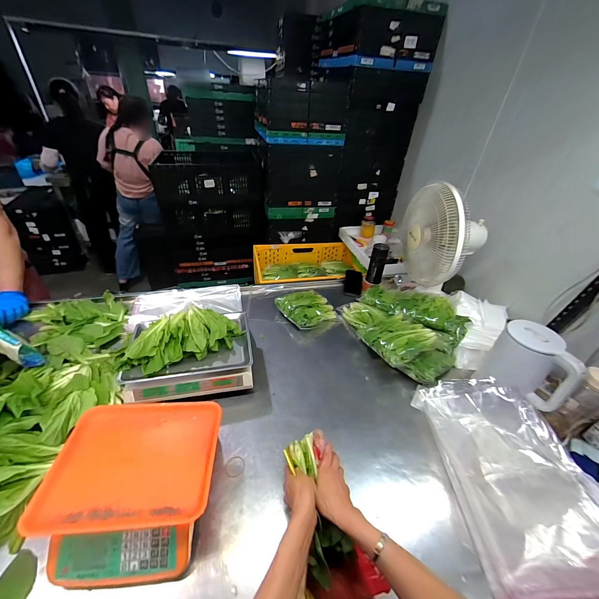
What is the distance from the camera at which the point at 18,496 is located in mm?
551

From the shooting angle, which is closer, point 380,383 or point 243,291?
point 380,383

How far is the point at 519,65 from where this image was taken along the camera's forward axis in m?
1.09

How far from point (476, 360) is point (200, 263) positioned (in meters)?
1.70

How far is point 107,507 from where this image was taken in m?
0.49

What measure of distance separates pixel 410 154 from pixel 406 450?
1.66 m

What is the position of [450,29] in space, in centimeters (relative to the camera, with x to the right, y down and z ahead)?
(73.1, -130.7, 133.7)

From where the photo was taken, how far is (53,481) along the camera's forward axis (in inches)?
20.05

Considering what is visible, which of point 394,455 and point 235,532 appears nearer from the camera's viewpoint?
point 235,532

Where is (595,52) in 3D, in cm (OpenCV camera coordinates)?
(90.5, -75.6, 84.4)

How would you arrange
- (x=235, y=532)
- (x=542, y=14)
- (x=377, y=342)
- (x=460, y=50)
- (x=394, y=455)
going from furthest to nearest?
(x=460, y=50), (x=542, y=14), (x=377, y=342), (x=394, y=455), (x=235, y=532)

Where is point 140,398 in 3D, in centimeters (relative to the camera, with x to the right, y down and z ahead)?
(-41.7, 25.8, 72.3)

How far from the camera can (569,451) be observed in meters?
0.70

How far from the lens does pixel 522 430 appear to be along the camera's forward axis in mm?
705

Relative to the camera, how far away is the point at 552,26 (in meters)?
0.97

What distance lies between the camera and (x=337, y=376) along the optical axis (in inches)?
35.38

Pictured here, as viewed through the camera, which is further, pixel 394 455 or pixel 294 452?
pixel 394 455

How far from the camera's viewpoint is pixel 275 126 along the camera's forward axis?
4.505 ft

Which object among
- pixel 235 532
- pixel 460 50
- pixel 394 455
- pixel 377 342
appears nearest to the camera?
pixel 235 532

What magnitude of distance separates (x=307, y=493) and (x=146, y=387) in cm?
48.5

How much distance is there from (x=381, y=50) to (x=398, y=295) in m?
1.21

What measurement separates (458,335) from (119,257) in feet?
8.77

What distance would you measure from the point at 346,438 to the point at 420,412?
9.26 inches
